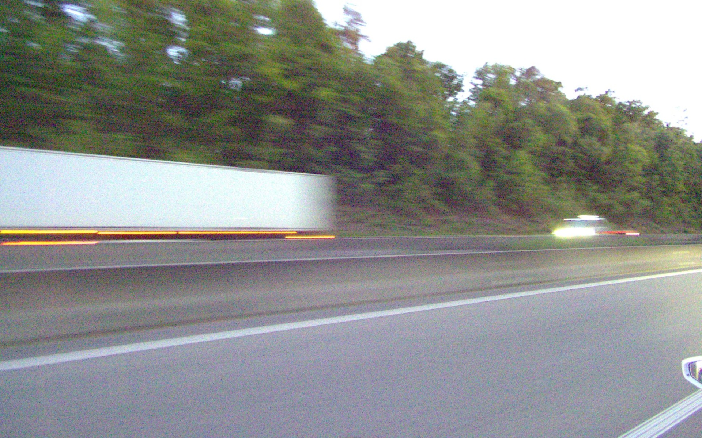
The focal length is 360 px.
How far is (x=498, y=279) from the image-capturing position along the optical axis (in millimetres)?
8474

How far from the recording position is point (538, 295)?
25.4ft

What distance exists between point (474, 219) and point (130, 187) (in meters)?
39.2

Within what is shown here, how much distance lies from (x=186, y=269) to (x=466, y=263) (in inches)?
226

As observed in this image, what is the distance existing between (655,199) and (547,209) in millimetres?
33678

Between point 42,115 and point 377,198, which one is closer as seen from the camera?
point 42,115

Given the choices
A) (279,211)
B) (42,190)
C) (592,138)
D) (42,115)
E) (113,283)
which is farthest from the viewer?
(592,138)

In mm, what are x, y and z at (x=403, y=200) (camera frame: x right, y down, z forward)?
(5566, -2279, 40422)

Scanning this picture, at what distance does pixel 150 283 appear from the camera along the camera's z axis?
493 cm

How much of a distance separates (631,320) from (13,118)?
40373 mm

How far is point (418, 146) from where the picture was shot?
159 feet

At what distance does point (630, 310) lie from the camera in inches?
263

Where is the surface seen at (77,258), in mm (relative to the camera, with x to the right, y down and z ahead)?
(-4776, 618, 6217)

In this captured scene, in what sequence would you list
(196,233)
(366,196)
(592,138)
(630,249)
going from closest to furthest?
(630,249) < (196,233) < (366,196) < (592,138)

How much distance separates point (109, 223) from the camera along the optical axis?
14101 mm

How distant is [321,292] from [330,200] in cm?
1323

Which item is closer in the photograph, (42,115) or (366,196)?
(42,115)

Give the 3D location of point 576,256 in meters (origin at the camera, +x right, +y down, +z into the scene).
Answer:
(6.45, 0.97, 10.43)

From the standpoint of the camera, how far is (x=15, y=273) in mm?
4917

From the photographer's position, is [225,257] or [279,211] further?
[279,211]

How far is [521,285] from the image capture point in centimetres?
869

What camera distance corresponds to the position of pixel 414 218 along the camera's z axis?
1602 inches

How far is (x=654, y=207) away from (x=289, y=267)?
3724 inches
